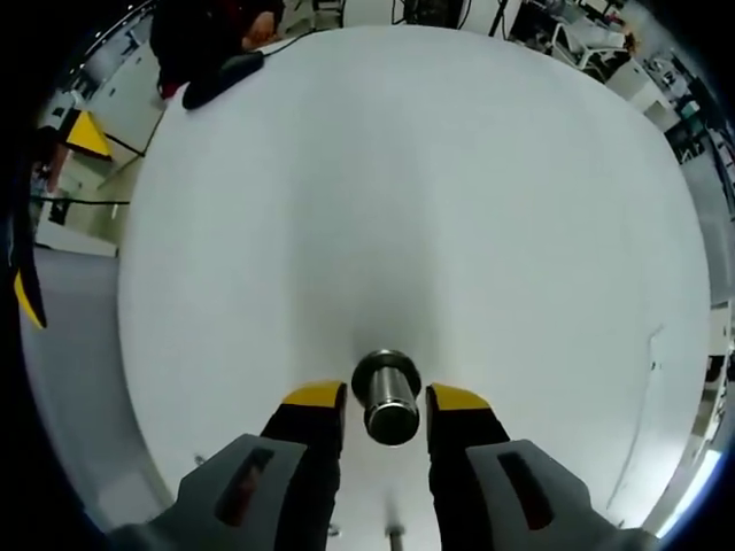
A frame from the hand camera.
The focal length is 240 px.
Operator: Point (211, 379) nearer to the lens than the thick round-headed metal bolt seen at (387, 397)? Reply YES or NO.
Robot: NO.
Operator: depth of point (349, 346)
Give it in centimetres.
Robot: 14.1
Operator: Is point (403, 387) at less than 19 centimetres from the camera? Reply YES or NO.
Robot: YES.
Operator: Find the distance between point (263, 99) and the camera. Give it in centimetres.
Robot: 17.0
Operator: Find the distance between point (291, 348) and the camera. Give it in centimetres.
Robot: 14.1
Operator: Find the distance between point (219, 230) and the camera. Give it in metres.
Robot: 0.152
